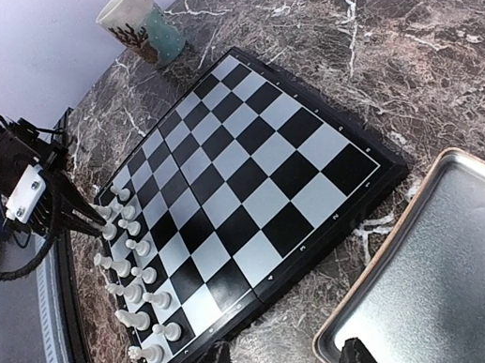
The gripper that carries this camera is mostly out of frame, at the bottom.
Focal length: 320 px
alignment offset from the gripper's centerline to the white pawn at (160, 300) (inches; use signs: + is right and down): -4, 4
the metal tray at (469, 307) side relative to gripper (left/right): right
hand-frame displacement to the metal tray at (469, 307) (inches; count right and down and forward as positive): 4, 2, 2
